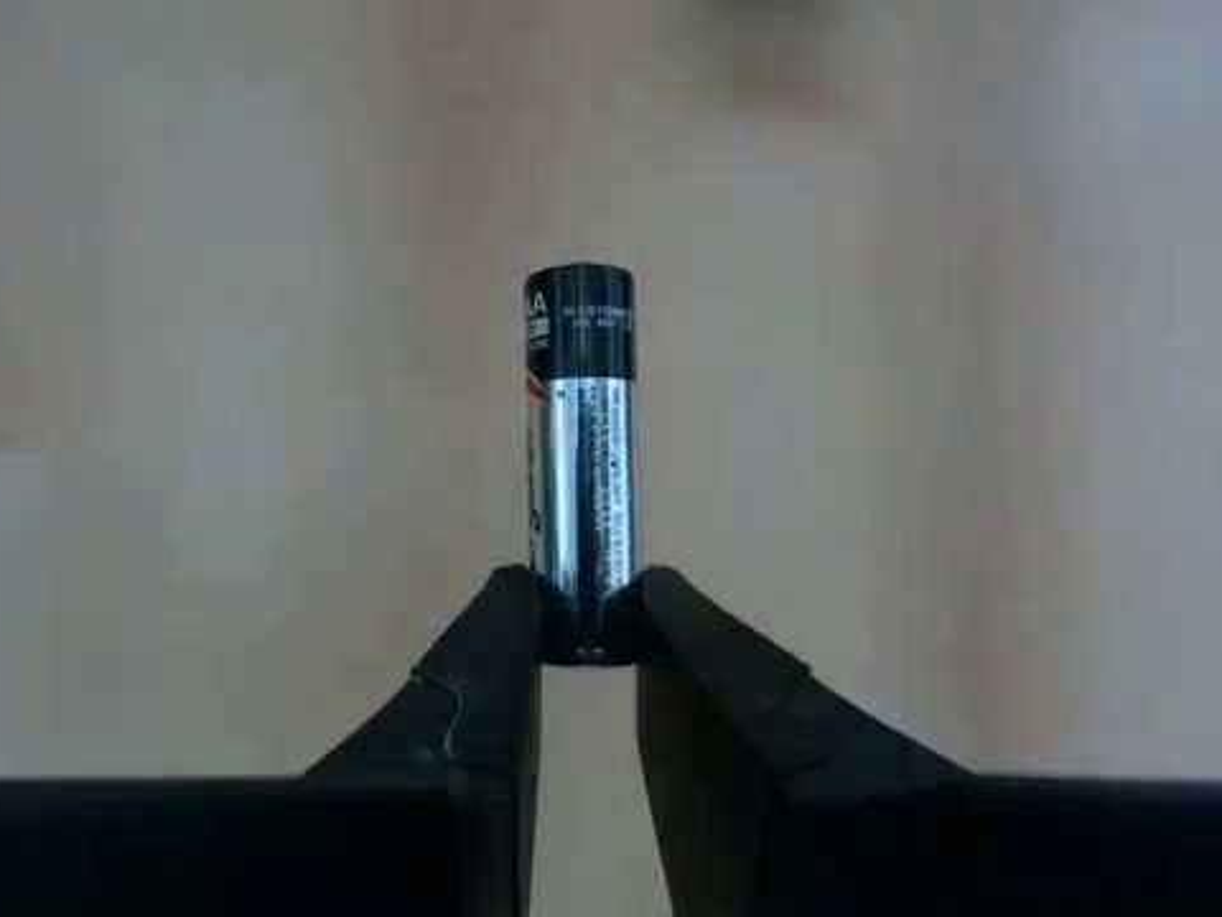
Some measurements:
**How broad is the silver-and-black battery? No need to be exact.**
Approximately 12 millimetres.

**The silver-and-black battery, length end to end? No need to be exact.**
Approximately 47 millimetres.

**Give me the range from the camera to the silver-and-black battery. No need to be exact.**
Approximately 97 millimetres.

